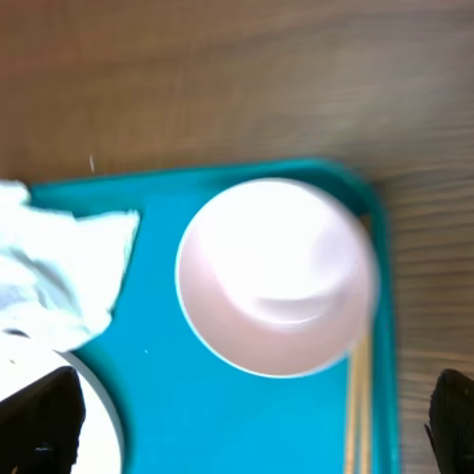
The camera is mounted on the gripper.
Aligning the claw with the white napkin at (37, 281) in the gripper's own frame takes 165 mm left and 94 mm down.
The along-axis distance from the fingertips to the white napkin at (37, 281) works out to 204 mm.
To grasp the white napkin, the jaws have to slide left.
